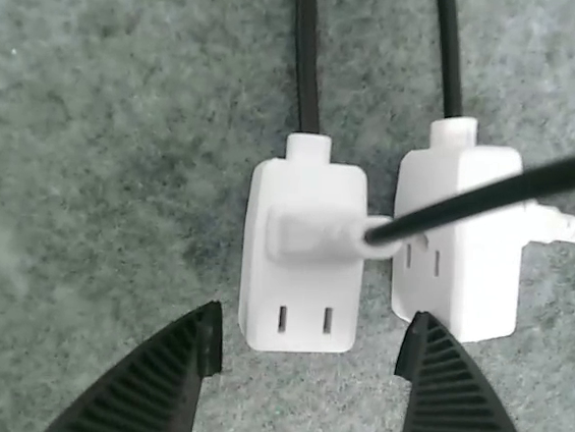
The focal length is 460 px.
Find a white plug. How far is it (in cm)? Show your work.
Location: (306, 250)
Edge pixels: (313, 351), (330, 138)
Span in pixels = √((330 - 313)² + (351 - 138)²) = 214 px
Actual span ≈ 5.8 cm
Depth = focal length · actual span / span in pixels = 460 · 5.8 / 214 = 12.5 cm
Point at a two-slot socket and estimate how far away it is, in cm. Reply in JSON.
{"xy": [284, 308], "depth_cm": 12.5}
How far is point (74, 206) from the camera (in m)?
0.126
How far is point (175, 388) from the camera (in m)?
0.096
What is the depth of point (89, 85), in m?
0.120
